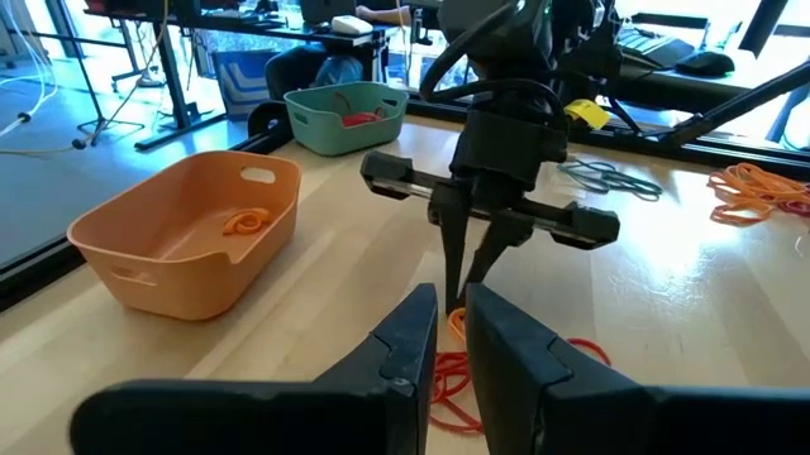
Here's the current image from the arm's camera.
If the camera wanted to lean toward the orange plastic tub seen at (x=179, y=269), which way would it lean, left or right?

Left.

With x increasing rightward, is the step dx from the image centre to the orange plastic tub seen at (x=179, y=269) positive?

No.

